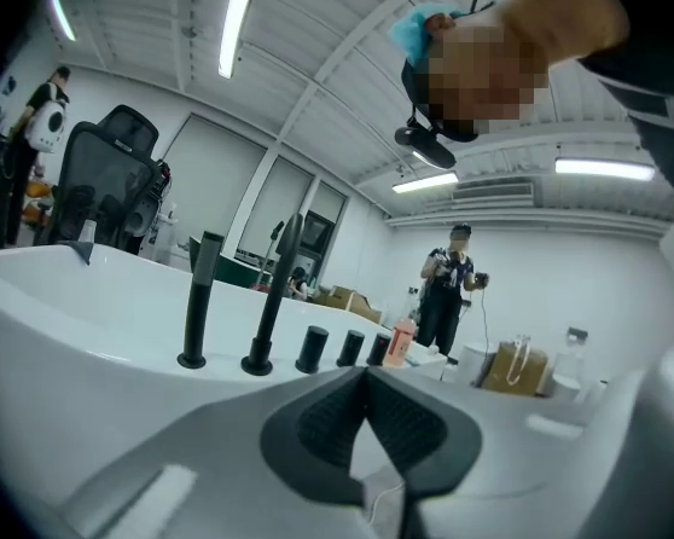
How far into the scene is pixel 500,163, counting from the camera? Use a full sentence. The image puts pixel 500,163 at a depth of 1.63 m.
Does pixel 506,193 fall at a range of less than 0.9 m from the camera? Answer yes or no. No.
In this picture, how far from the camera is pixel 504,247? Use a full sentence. Along the camera's viewing axis, pixel 504,247 is 2.23 m out.
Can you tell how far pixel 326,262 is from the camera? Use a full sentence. Measured from the camera, pixel 326,262 is 3.58 m away.
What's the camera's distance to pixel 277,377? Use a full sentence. The image puts pixel 277,377 at a depth of 0.27 m.
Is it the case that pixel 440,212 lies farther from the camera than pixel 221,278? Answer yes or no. Yes.
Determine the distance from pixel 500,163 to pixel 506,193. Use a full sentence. A string stretched from pixel 500,163 to pixel 506,193 would measure 0.44 m.
